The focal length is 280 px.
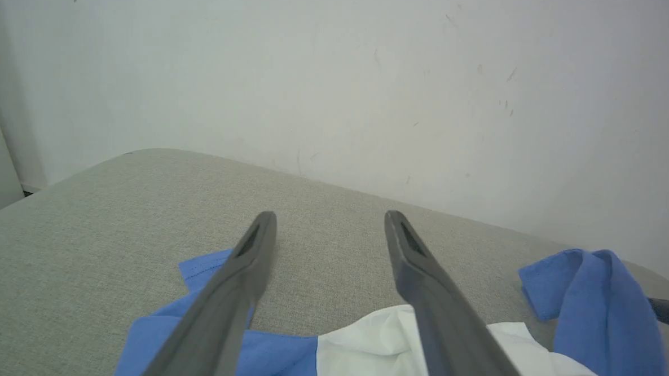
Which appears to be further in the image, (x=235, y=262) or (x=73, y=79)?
(x=73, y=79)

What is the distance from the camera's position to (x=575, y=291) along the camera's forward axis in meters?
0.255

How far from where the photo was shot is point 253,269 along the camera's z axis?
0.266 ft

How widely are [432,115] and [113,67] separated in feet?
2.333

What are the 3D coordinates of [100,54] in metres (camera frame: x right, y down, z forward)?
(-0.520, -0.295, 0.599)

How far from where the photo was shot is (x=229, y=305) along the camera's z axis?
69mm

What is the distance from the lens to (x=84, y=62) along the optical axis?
610 millimetres

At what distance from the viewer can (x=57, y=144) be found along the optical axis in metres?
0.722

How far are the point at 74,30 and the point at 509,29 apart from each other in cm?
90.0

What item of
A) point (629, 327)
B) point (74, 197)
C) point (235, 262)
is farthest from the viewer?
point (74, 197)

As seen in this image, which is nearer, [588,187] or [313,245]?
[313,245]

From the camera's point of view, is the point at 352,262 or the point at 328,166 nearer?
the point at 352,262

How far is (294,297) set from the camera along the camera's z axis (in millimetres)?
254

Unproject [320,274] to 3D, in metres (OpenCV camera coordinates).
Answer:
(-0.014, 0.087, 0.284)

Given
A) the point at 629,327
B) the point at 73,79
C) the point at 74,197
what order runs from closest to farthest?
the point at 629,327 < the point at 74,197 < the point at 73,79

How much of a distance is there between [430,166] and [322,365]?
1.688 ft

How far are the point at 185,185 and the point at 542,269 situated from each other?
18.01 inches

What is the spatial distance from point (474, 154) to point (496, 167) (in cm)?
6.1

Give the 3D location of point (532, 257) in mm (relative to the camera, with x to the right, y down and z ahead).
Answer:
(303, 107, 418)

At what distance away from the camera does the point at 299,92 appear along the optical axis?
58.8cm

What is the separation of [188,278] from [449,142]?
1.790ft

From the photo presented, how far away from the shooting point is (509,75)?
52.5 centimetres

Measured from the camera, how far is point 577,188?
0.612 metres
